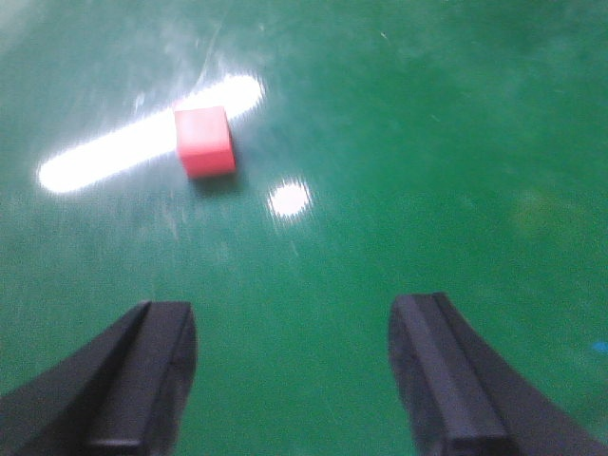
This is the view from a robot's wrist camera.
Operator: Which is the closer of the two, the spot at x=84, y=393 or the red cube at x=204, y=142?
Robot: the spot at x=84, y=393
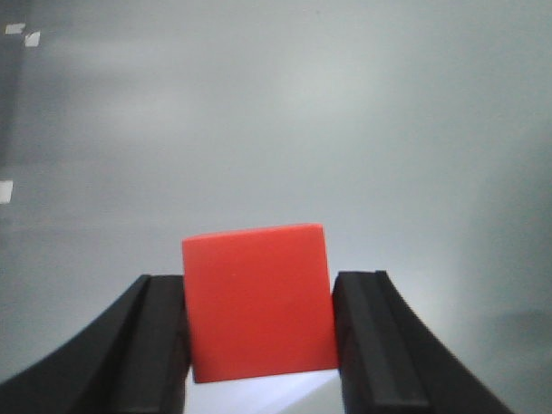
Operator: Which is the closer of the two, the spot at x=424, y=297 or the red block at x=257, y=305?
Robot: the red block at x=257, y=305
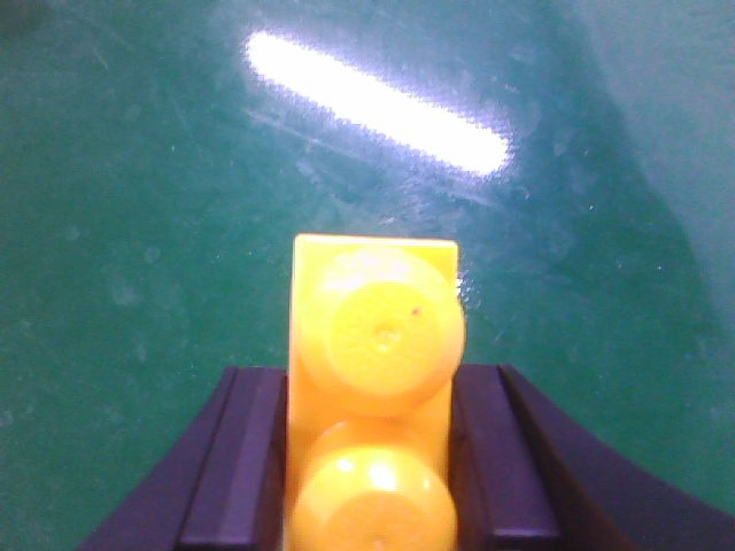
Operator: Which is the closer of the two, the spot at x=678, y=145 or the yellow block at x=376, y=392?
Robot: the yellow block at x=376, y=392
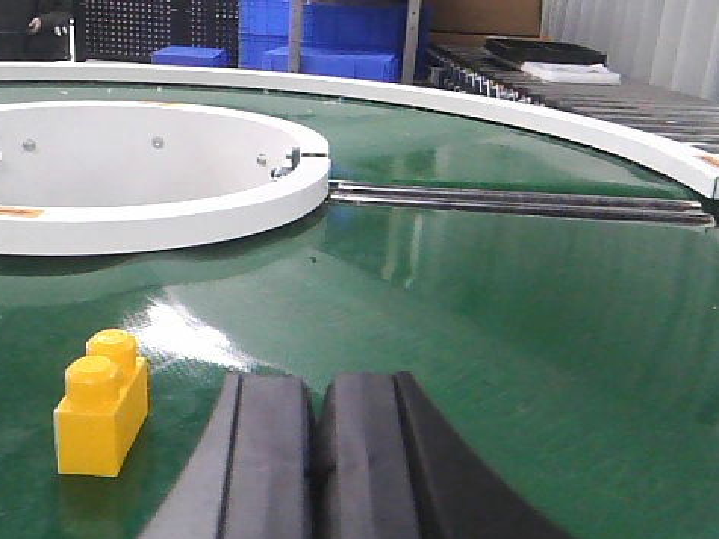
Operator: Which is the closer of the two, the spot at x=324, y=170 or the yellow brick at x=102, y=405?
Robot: the yellow brick at x=102, y=405
